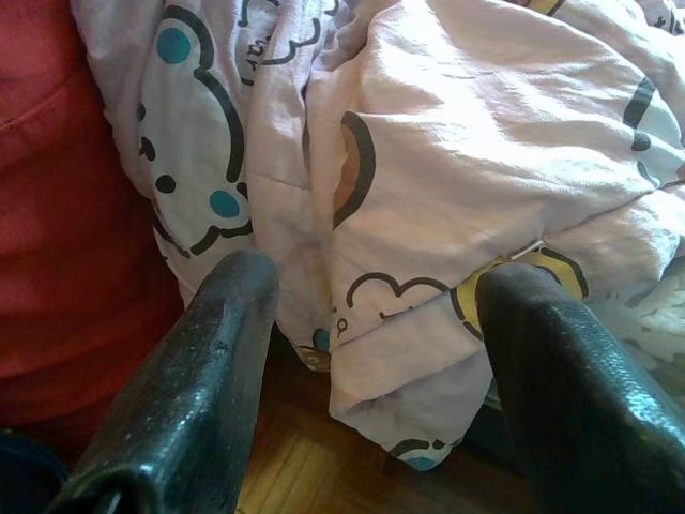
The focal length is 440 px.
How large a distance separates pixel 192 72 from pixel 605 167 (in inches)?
11.77

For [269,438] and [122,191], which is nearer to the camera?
[122,191]

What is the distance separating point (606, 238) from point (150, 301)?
1.527 ft

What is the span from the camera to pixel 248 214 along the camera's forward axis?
37.2 centimetres

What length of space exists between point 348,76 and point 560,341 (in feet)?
0.929

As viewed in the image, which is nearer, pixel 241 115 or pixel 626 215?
pixel 626 215

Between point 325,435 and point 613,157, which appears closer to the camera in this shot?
point 613,157

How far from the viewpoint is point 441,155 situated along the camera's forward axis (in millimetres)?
256

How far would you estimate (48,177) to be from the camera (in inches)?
14.59

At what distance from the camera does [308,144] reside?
32.3 cm

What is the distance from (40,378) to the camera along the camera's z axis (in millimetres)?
442

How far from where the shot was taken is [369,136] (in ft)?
0.904

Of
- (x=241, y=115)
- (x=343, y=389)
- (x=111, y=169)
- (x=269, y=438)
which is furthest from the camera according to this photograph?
(x=269, y=438)

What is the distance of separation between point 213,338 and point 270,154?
0.928 feet

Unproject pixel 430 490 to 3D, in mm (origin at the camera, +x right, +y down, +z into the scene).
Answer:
(118, 315, 575)

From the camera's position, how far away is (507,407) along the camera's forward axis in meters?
0.088

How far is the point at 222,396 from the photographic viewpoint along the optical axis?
0.061 metres

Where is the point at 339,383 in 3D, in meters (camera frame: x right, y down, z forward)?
(-0.002, 0.089, 0.299)

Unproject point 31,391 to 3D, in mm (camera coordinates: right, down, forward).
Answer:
(-315, 139, 441)

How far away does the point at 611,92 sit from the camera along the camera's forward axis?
26.1 cm

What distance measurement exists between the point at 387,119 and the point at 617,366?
232 millimetres

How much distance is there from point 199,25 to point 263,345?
1.077 ft

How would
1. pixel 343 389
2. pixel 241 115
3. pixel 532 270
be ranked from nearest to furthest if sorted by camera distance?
pixel 532 270, pixel 343 389, pixel 241 115
